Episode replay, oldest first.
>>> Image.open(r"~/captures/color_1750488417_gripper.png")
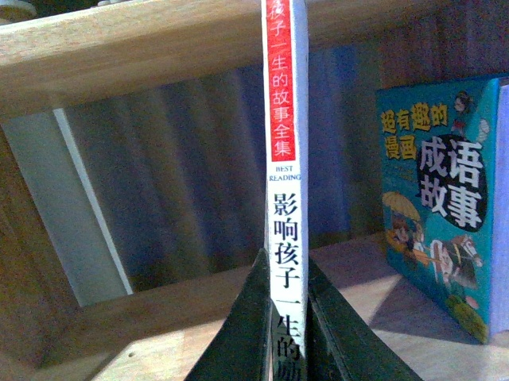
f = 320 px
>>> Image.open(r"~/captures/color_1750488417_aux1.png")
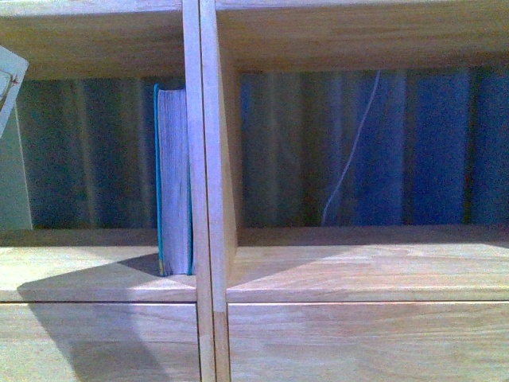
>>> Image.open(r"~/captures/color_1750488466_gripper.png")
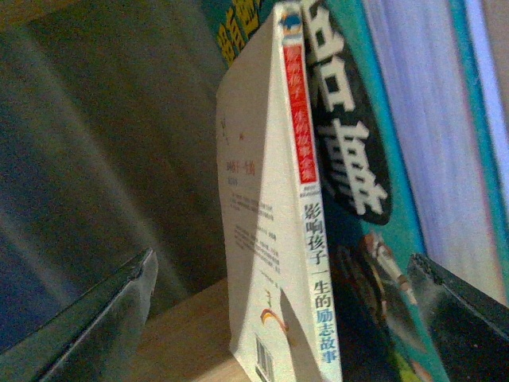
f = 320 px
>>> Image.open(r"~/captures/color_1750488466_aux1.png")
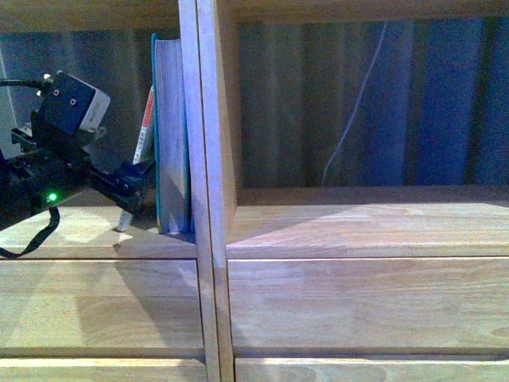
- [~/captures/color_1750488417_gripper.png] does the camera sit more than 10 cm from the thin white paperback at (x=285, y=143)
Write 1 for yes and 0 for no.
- 0
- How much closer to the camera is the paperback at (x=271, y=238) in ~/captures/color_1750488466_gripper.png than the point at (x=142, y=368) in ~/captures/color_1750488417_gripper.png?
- 24.0 cm
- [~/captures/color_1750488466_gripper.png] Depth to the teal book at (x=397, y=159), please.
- approximately 9.6 cm
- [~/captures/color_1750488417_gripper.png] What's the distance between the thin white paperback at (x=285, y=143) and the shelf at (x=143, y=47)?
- approximately 16.5 cm
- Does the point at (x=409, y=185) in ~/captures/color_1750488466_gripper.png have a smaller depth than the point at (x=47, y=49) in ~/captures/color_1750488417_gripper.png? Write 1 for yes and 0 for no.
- 1
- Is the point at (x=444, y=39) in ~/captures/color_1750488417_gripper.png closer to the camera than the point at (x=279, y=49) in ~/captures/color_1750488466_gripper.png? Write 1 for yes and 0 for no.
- 0
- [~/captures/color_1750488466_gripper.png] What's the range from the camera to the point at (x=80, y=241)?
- approximately 43.3 cm
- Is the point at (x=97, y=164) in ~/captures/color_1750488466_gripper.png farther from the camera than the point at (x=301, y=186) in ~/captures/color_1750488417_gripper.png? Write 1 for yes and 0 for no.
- 1
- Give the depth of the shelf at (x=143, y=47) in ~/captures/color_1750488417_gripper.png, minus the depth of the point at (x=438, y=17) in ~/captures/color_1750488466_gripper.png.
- 10.5 cm
